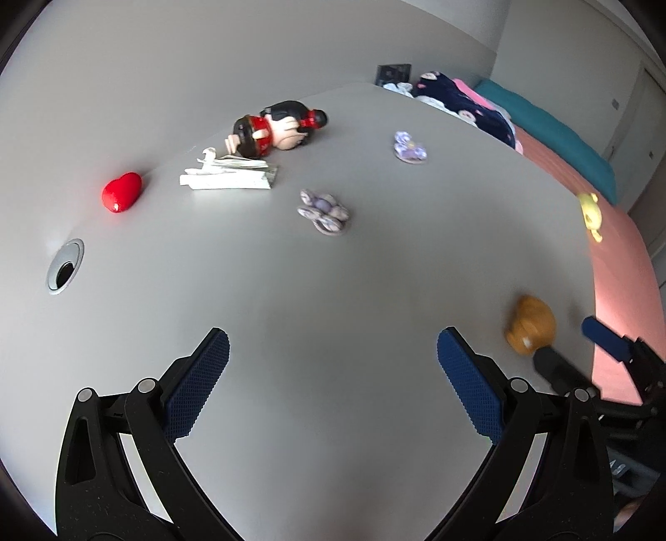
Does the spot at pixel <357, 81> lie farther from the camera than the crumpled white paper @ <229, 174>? Yes.
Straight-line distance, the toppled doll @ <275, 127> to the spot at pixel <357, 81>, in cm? 33.5
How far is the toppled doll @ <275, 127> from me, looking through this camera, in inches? 8.6
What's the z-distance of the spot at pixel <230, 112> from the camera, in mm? 269
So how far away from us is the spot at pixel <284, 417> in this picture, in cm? 12.0
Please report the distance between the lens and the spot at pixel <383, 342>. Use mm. 149
